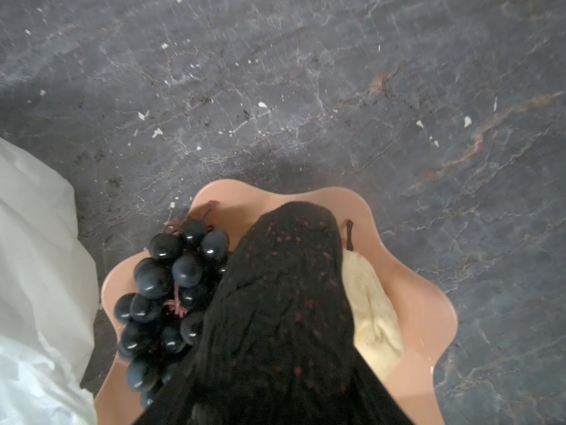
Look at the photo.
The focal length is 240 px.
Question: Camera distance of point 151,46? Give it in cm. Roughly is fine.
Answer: 25 cm

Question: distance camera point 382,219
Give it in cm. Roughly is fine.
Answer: 24 cm

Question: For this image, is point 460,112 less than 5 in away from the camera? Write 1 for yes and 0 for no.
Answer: 0

